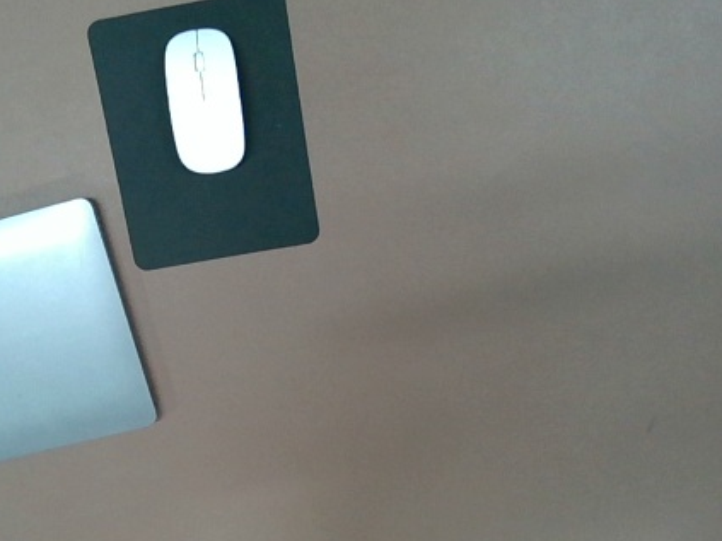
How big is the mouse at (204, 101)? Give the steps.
Real size ≈ 11.5 cm
Edge pixels: (194, 29), (214, 172)
Size in the image = sqrt((214 - 194)^2 + (172 - 29)^2) = 144 px
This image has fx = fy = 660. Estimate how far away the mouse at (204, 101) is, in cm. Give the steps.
Distance from the camera = focal length * real size / size in the image = 660 * 11.5 / 144 = 52.7 cm
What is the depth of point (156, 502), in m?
0.642
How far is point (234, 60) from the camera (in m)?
0.532
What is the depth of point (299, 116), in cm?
55.8
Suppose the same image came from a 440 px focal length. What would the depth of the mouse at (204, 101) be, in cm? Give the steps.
Distance from the camera = focal length * real size / size in the image = 440 * 11.5 / 144 = 35.1 cm
